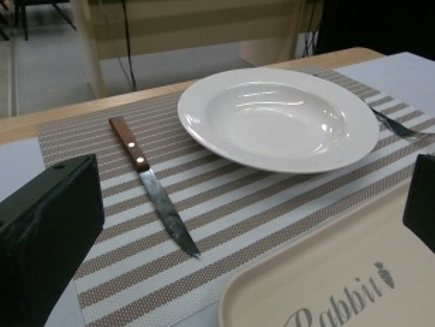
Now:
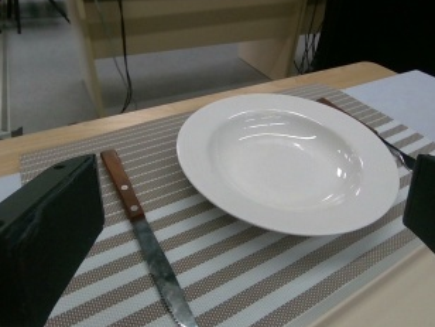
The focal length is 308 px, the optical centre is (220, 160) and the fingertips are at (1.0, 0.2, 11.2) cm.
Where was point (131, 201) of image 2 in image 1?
[137, 154]
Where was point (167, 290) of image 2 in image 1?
[170, 222]
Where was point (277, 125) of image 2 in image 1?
[268, 93]
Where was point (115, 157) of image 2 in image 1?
[122, 123]
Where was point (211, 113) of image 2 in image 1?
[208, 85]
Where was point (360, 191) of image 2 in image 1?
[344, 140]
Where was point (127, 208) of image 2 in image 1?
[134, 161]
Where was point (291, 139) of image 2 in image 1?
[281, 105]
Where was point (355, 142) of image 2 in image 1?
[338, 103]
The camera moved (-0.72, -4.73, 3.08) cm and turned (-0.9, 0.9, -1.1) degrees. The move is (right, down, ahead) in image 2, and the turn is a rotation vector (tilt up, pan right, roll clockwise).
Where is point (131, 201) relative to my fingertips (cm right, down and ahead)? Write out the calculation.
In image 1: (137, 154)
Lens distortion: small
Corrected for the turn = (137, 154) rotated by (0.9, -0.9, 1.1) degrees = (132, 147)
Disparity in y = 147 − 201 = -54 px
Pixels from centre = 147 − 160 = -13 px
Depth = (focal length × move down − pixels from centre × move ahead) ÷ disparity = (308 × (-4.73) − (-13) × 3.08) ÷ (-54) = (-1456.84 − (-40.04)) ÷ (-54) = -1416.8 ÷ (-54) = 26.2 cm
Right of the camera = (x − centre x) × depth ÷ focal length = (131 − 220) × 26.2 ÷ 308 = -7.6 cm
Down from the camera = (y − centre y) × depth ÷ focal length = (201 − 160) × 26.2 ÷ 308 = 3.5 cm
From the fingertips = (right, down, depth) − fingertips = (-7.6, 3.5, 26.2) − (1.0, 0.2, 11.2) = (-8.6, 3.3, 15.0) cm
Is that point where the fingertips would close? no
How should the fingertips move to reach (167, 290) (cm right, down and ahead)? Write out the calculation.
In image 1: (170, 222)
Lens distortion: small
Corrected for the turn = (170, 222) rotated by (0.9, -0.9, 1.1) degrees = (164, 216)
Disparity in y = 216 − 290 = -74 px
Pixels from centre = 216 − 160 = 56 px
Depth = (focal length × move down − pixels from centre × move ahead) ÷ disparity = (308 × (-4.73) − 56 × 3.08) ÷ (-74) = (-1456.84 − 172.48) ÷ (-74) = -1629.32 ÷ (-74) = 22.0 cm
Right of the camera = (x − centre x) × depth ÷ focal length = (167 − 220) × 22.0 ÷ 308 = -3.8 cm
Down from the camera = (y − centre y) × depth ÷ focal length = (290 − 160) × 22.0 ÷ 308 = 9.3 cm
From the fingertips = (right, down, depth) − fingertips = (-3.8, 9.3, 22.0) − (1.0, 0.2, 11.2) = (-4.8, 9.1, 10.8) cm
Is that point where the fingertips would close? no
